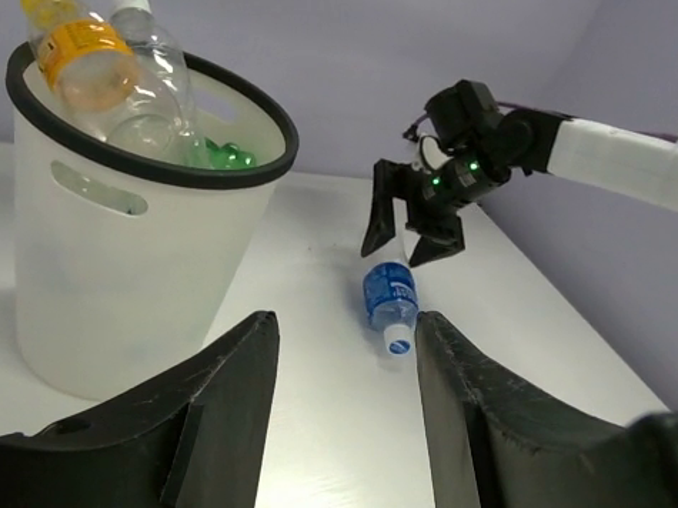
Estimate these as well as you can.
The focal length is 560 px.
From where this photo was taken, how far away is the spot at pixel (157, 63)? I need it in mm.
406 millimeters

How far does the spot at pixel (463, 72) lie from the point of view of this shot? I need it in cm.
93.3 centimeters

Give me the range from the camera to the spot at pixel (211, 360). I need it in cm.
10.6 centimeters

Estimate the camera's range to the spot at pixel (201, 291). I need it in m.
0.421 meters

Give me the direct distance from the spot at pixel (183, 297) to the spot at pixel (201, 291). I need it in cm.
1.5 centimeters

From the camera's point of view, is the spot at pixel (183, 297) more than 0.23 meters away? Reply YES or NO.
YES

